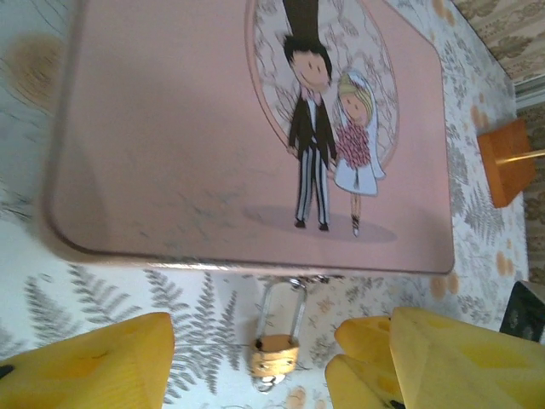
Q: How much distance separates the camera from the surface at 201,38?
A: Roughly 4.9 in
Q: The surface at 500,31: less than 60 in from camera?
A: Yes
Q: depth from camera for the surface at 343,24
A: Roughly 7.2 in
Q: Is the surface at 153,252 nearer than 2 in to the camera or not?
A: No
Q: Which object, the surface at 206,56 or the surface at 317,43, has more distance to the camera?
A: The surface at 317,43
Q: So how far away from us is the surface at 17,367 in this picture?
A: Roughly 2.5 in
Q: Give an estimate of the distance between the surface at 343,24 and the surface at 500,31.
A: Roughly 23.0 in
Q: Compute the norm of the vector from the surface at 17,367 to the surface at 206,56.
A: Roughly 4.3 in
